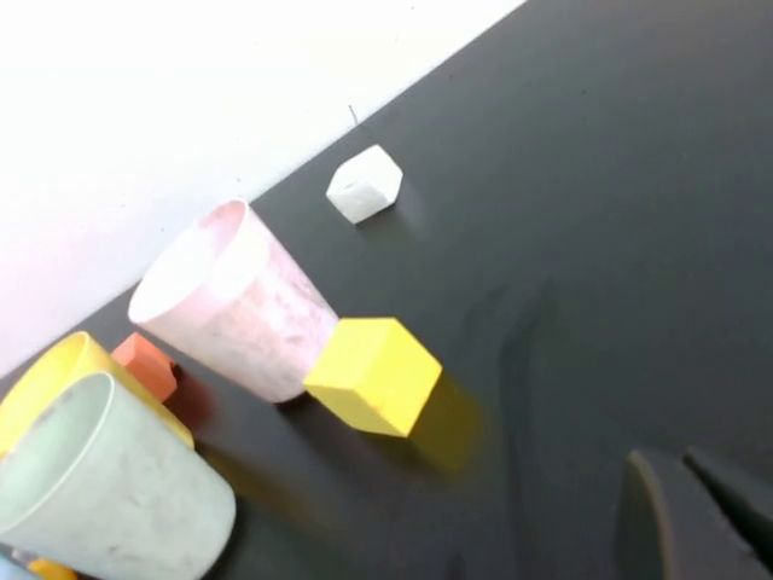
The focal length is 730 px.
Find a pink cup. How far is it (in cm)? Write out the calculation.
Position in the image: (226, 296)
Opposite edges: (205, 364), (278, 242)
Apparent span = √((278 - 205)² + (364 - 242)²) = 142 px
Actual span ≈ 6.9 cm
Distance from the camera = focal length × actual span / apparent span = 730 × 6.9 / 142 = 35.5 cm
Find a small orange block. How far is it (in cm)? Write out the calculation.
Position in the image: (143, 359)
Opposite edges: (124, 341), (174, 388)
Apparent span = √((174 - 124)² + (388 - 341)²) = 69 px
Actual span ≈ 4.8 cm
Distance from the camera = focal length × actual span / apparent span = 730 × 4.8 / 69 = 50.8 cm
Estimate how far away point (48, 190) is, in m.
0.637
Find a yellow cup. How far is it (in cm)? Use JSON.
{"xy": [36, 395], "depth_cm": 40.3}
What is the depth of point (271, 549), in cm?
31.1
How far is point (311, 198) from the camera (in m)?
0.552
